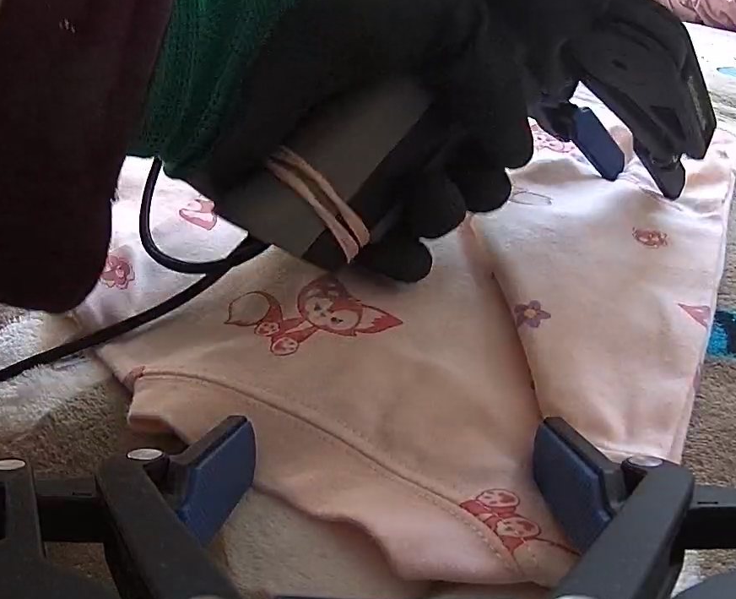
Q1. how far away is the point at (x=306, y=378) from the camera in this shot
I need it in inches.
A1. Around 6.8 in.

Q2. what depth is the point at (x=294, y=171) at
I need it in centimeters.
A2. That's 16.3 cm.

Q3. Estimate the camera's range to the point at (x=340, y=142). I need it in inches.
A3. Maybe 6.5 in.

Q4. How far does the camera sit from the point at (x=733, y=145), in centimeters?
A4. The camera is 34.6 cm from the point at (x=733, y=145).

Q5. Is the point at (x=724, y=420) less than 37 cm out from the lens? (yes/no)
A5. Yes

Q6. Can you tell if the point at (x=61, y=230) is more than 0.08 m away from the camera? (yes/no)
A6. Yes

